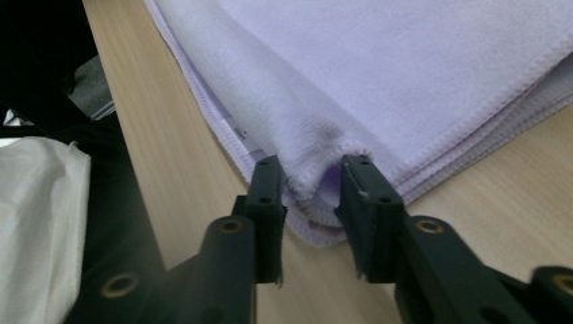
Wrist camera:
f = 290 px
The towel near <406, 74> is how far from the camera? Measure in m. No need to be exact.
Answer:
0.15 meters, roughly.
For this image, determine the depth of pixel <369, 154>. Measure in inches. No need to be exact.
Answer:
I'd say 4 inches.
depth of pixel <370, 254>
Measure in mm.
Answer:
About 74 millimeters.
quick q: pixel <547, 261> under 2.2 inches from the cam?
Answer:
No.
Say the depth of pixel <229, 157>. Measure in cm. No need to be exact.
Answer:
Roughly 17 centimeters from the viewpoint.
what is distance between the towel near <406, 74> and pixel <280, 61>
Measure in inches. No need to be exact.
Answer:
3 inches
